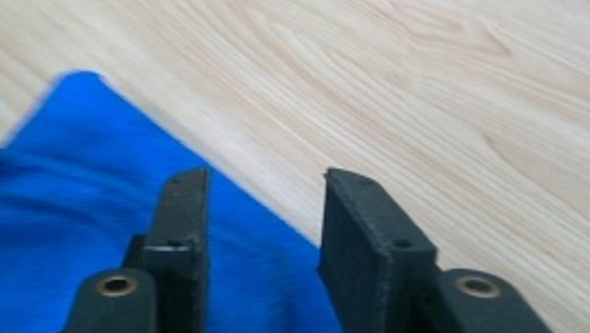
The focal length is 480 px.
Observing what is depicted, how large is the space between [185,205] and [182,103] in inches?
5.51

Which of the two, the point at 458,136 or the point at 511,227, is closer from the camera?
the point at 511,227

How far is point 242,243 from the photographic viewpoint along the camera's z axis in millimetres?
174

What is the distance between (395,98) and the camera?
0.721ft

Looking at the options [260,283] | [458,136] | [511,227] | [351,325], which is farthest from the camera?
[458,136]

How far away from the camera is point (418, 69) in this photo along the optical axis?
23.0cm

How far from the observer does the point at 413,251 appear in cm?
7.6

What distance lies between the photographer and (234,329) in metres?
0.15

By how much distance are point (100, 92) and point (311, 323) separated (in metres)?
0.13

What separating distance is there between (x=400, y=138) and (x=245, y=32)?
9.6 cm

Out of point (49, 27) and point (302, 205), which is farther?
point (49, 27)

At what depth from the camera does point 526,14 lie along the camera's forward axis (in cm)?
25.1

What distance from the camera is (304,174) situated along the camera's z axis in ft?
0.64

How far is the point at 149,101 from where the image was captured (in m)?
0.22

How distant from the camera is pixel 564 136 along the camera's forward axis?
209mm

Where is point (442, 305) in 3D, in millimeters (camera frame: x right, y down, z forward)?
(20, 19, 69)

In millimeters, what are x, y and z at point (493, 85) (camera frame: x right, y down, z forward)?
(85, -35, 224)

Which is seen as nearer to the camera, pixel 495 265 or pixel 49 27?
pixel 495 265

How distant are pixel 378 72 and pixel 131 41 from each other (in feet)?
0.41

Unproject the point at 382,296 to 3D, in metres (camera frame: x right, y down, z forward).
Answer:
(0.013, 0.020, 0.077)

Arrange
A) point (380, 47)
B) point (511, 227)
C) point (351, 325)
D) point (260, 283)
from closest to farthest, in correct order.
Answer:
point (351, 325), point (260, 283), point (511, 227), point (380, 47)

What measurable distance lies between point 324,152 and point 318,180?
15 mm

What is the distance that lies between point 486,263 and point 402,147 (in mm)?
55
